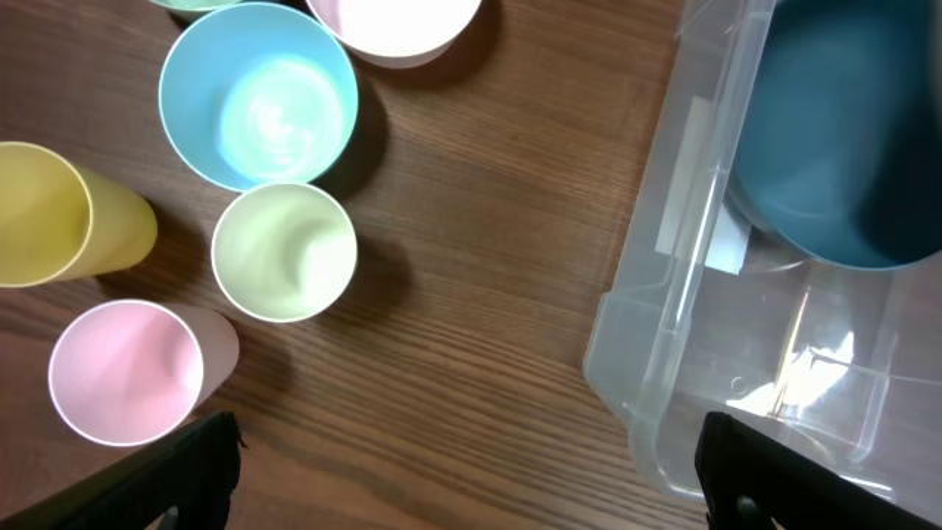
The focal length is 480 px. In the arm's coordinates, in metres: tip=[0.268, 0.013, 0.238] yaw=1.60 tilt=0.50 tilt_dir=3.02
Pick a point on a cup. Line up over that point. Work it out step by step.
Cup: at (77, 221)
Where the gripper would land: (441, 324)
Error right in the image ≈ -0.250 m
Error up in the image ≈ 0.070 m
Image right, in the arm's axes = (cos(yaw), sin(yaw)) = (cos(1.60), sin(1.60)) = (-0.029, 1.000)
Image up, in the arm's axes = (-sin(yaw), cos(yaw)) = (-1.000, -0.029)
Move = error right · image right + error up · image up = -0.250 · (-0.029, 1.000) + 0.070 · (-1.000, -0.029) = (-0.063, -0.252) m
Target = tip + move = (0.268, 0.013) + (-0.063, -0.252) = (0.205, -0.239) m
Distance to move = √((-0.063)² + (-0.252)²) = 0.260 m
Lined up before moving (within 0.02 m)? 0.260 ≥ 0.02, so no
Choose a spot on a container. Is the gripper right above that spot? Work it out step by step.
Container: at (767, 336)
Where the gripper would land: (441, 324)
Error right in the image ≈ 0.253 m
Error up in the image ≈ -0.009 m
Image right, in the arm's axes = (cos(yaw), sin(yaw)) = (cos(1.60), sin(1.60)) = (-0.029, 1.000)
Image up, in the arm's axes = (-sin(yaw), cos(yaw)) = (-1.000, -0.029)
Move = error right · image right + error up · image up = 0.253 · (-0.029, 1.000) + (-0.009) · (-1.000, -0.029) = (0.002, 0.253) m
Target = tip + move = (0.268, 0.013) + (0.002, 0.253) = (0.270, 0.266) m
Distance to move = √(0.002² + 0.253²) = 0.253 m
Lined up (within 0.02 m)? 0.253 ≥ 0.02, so no
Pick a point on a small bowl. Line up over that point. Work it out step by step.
Small bowl: at (256, 97)
Where the gripper would land: (441, 324)
Error right in the image ≈ -0.131 m
Error up in the image ≈ 0.160 m
Image right, in the arm's axes = (cos(yaw), sin(yaw)) = (cos(1.60), sin(1.60)) = (-0.029, 1.000)
Image up, in the arm's axes = (-sin(yaw), cos(yaw)) = (-1.000, -0.029)
Move = error right · image right + error up · image up = -0.131 · (-0.029, 1.000) + 0.160 · (-1.000, -0.029) = (-0.156, -0.136) m
Target = tip + move = (0.268, 0.013) + (-0.156, -0.136) = (0.112, -0.123) m
Distance to move = √((-0.156)² + (-0.136)²) = 0.207 m
Lined up before moving (within 0.02 m)? 0.207 ≥ 0.02, so no
